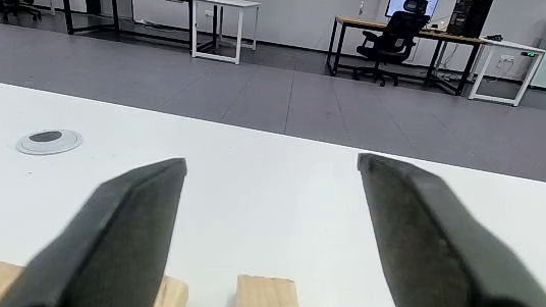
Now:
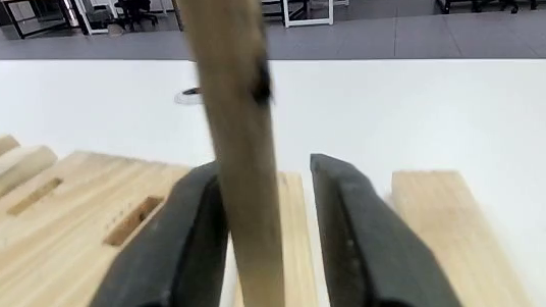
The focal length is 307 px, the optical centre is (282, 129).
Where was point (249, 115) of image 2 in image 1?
moved
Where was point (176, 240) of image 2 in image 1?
on the gripper
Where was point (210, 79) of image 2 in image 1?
moved
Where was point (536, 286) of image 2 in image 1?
out of view
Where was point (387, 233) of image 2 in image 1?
on the gripper
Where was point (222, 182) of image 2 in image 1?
on the gripper
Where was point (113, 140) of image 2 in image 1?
out of view
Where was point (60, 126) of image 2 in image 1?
out of view
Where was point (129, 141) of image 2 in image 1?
out of view
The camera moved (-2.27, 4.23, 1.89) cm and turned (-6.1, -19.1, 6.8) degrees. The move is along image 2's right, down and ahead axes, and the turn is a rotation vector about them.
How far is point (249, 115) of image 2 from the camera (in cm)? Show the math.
Match in image 1: it moved, so can't triangulate
Depth by eye ≈ 6.3 cm
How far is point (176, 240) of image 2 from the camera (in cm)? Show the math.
Match in image 1: it moves with the camera, so can't triangulate
Depth by eye ≈ 6.3 cm
